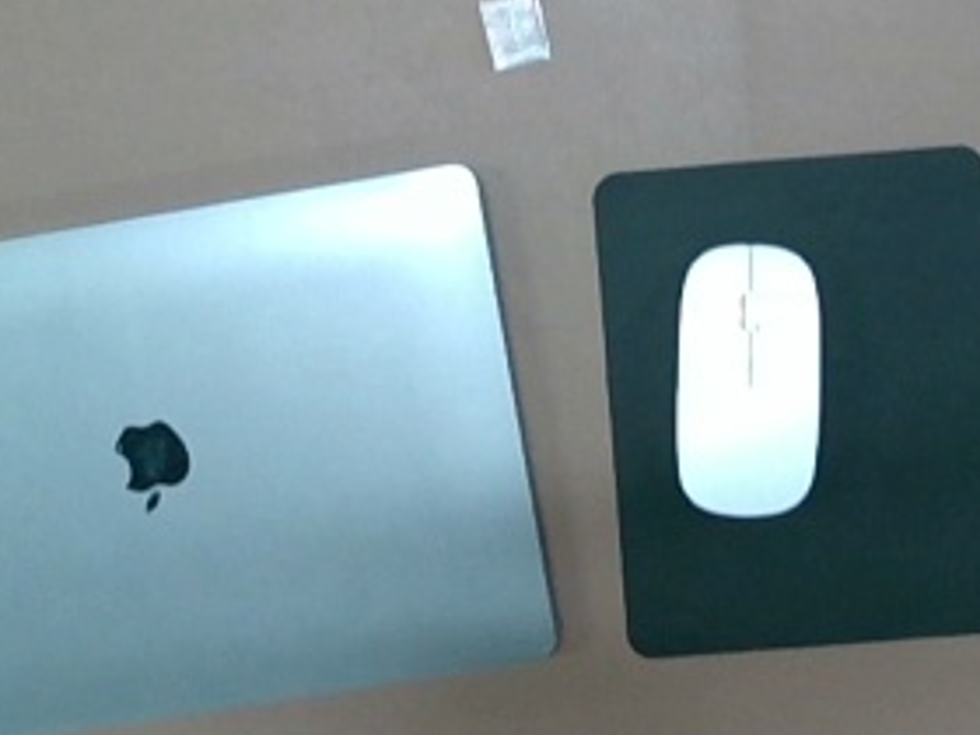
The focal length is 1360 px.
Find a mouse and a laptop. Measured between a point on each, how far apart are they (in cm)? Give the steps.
Mouse: at (750, 337), depth ≈ 56.8 cm
Laptop: at (190, 460), depth ≈ 56.6 cm
Offset across the image ≈ 23.9 cm
Depth offset = 56.8 - 56.6 = 0.2 cm
Straight-line distance = √(offset across the image² + depth offset²) = √(23.9² + 0.2²) = 23.9 cm
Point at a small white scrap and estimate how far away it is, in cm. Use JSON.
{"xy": [509, 19], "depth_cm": 56.2}
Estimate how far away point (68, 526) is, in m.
0.569
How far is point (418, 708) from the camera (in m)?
0.584
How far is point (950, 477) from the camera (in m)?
0.573
